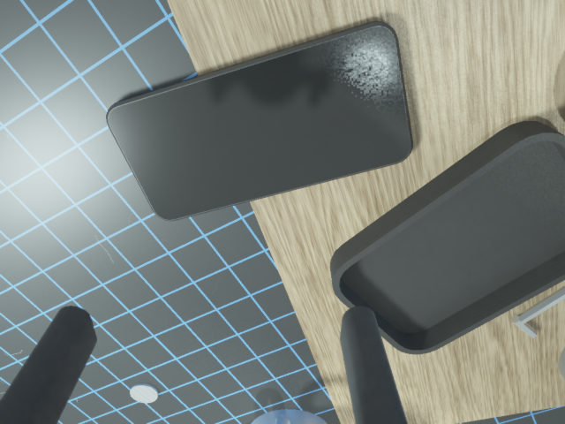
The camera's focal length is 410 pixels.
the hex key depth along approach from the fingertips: 0.124 m
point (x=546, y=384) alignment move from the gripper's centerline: 0.232 m right and 0.195 m down
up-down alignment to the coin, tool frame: 0.211 m down
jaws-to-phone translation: 0.013 m right, 0.021 m up and 0.125 m forward
